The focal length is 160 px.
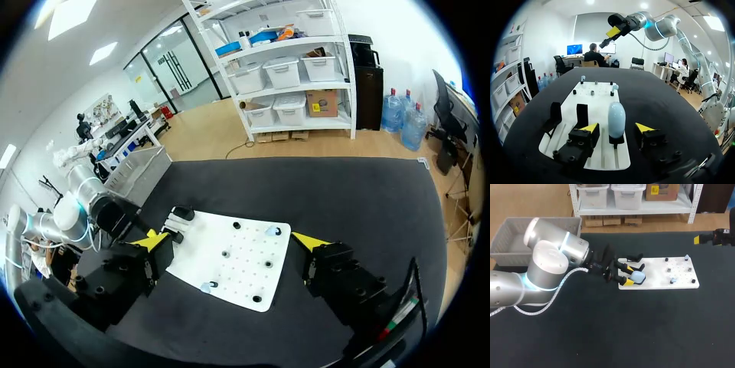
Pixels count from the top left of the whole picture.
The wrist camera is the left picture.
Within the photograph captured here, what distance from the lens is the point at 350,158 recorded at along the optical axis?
1.009ft

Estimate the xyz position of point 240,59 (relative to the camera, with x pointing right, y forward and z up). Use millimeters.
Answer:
(61, 1517, 1381)

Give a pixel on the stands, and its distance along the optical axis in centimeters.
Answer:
[182,217], 34.5 centimeters

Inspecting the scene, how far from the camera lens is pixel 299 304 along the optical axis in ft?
0.563

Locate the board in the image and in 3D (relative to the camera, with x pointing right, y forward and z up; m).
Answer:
[231,264], at (-0.008, 0.254, -0.149)

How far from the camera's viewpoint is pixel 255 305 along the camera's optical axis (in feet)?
0.624

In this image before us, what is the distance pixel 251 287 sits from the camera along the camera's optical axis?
0.214m

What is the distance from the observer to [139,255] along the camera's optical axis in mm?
61

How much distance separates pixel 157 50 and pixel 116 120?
2132 millimetres

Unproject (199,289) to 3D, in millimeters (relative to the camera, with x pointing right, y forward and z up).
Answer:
(-66, 241, -202)

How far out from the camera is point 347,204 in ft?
0.806

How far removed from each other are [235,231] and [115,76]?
5.285 m

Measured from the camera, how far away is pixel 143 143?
346.4 cm

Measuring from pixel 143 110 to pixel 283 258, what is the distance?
5.099 metres

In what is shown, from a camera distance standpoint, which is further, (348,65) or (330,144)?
(330,144)

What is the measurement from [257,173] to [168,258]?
0.318 meters

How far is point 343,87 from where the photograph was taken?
3.200 ft

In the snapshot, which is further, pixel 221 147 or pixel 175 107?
pixel 175 107

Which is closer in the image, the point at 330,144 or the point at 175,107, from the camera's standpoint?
the point at 330,144
